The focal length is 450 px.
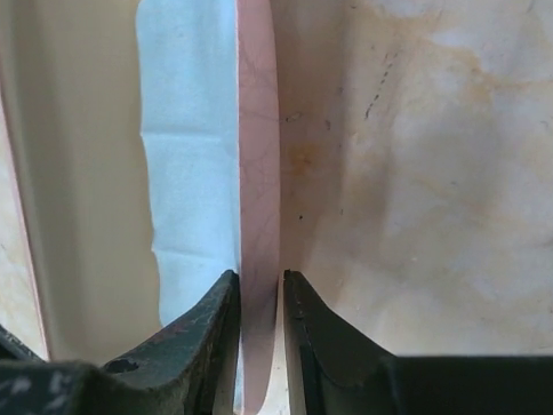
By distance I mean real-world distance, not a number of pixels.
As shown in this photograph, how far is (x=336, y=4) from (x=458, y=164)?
0.204 feet

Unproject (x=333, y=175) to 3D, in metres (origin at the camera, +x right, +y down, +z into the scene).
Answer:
(0.020, -0.011, 0.157)

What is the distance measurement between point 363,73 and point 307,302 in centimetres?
7.6

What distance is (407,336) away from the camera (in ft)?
0.521

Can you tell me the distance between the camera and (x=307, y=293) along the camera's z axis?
0.117m

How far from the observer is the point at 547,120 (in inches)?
4.75

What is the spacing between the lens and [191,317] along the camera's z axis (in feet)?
0.328

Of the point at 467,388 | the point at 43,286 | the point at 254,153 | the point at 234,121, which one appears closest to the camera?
the point at 467,388

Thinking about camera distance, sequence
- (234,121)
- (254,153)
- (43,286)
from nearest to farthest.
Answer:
1. (254,153)
2. (234,121)
3. (43,286)

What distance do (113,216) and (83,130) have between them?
0.035 metres

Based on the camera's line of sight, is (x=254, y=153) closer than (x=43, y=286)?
Yes

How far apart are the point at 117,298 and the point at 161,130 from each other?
7.3cm

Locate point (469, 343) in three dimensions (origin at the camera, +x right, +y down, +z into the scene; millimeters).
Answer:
(64, 45, 148)

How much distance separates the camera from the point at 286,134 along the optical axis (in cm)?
16.1

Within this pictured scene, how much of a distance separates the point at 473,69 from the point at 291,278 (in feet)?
0.259

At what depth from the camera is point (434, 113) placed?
0.135 meters

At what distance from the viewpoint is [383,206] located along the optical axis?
15.0 cm

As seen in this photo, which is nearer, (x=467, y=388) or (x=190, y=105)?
(x=467, y=388)

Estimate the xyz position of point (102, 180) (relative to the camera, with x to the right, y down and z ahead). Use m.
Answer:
(-0.067, -0.011, 0.173)

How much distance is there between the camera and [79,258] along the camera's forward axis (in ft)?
0.567

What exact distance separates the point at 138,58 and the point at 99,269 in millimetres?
83

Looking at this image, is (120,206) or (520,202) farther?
(120,206)

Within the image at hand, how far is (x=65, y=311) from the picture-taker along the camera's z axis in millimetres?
172
